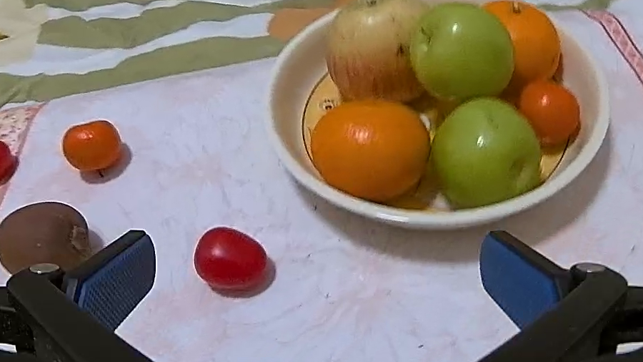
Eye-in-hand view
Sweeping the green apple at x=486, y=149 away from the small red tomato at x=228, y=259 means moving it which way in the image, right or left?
Right

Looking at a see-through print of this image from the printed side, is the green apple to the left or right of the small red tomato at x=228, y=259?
Right

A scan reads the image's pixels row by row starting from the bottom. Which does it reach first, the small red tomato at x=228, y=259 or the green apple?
The small red tomato

